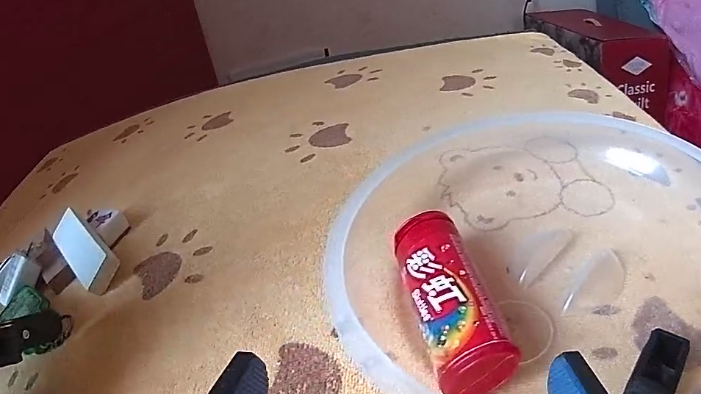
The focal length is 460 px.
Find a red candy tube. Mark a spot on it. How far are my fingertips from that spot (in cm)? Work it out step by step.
Where the fingertips would meet: pixel (414, 362), depth ≈ 12.9 cm
Red candy tube: pixel (475, 356), depth ≈ 15.5 cm
Forward = object depth − fingertip depth = 15.5 − 12.9 = 2.6 cm
Right of the fingertips ≈ 2.1 cm
Down from the fingertips ≈ 0.5 cm
Total distance = √(forward² + right² + down²) = √(2.6² + 2.1² + 0.5²) = 3.4 cm
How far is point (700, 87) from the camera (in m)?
1.118
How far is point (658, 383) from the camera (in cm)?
14.0
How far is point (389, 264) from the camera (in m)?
0.239
